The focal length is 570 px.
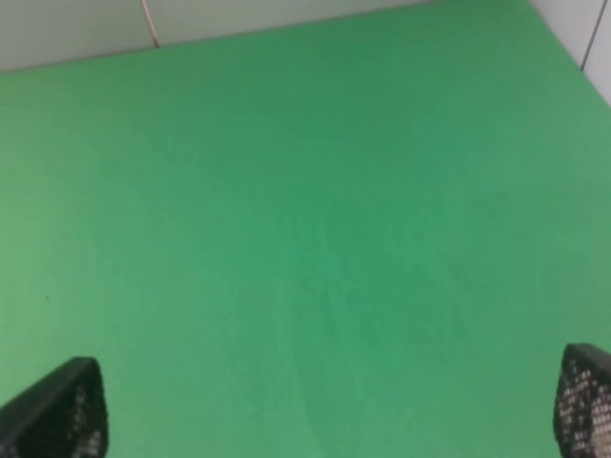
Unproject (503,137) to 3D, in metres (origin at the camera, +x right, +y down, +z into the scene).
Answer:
(0.178, -0.084, 0.514)

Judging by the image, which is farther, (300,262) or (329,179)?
(329,179)

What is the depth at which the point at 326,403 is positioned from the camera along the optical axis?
36.7 centimetres

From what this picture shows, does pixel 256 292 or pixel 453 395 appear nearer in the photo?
pixel 453 395

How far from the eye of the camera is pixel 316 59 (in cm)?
62.0

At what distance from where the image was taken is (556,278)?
414 mm

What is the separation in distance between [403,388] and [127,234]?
0.835ft

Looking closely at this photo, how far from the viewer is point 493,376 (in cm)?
36.9

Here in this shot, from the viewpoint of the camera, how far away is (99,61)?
65.2 centimetres

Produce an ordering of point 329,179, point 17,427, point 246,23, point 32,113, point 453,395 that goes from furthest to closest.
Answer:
point 246,23, point 32,113, point 329,179, point 453,395, point 17,427

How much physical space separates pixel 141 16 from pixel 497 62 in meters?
0.383

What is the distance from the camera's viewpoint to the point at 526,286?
411 mm

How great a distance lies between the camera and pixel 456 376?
0.371 metres

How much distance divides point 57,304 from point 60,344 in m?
0.037

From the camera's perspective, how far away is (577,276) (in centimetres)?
41.3

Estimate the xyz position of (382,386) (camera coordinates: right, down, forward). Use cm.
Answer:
(5.1, 9.9, 37.1)

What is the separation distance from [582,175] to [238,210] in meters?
0.286

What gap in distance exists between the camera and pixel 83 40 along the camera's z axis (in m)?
0.646

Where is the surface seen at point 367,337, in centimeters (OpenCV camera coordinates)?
(4.4, 7.2, 39.5)

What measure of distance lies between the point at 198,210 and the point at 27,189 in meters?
0.163

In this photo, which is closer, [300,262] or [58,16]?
[300,262]

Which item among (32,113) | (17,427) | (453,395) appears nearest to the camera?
(17,427)

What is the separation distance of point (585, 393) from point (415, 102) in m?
0.484
